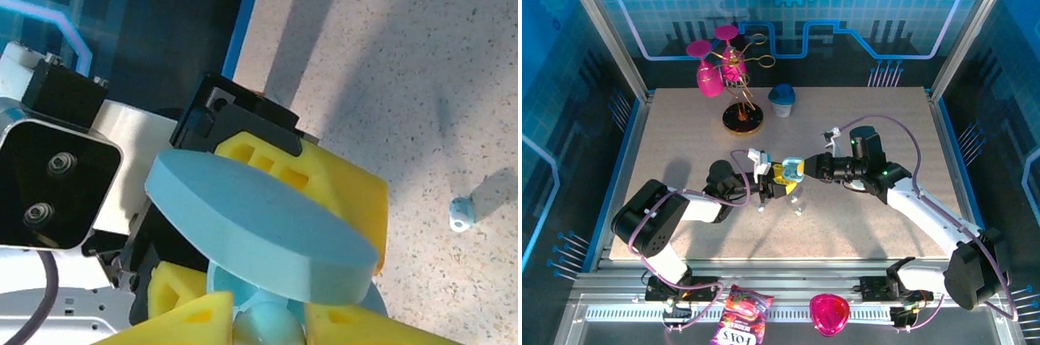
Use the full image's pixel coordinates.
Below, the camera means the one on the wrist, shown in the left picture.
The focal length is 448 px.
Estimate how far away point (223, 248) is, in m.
0.075
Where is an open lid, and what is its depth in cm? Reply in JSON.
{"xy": [256, 221], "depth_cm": 7.8}
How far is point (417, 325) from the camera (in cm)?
32.9
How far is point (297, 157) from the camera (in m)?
0.129
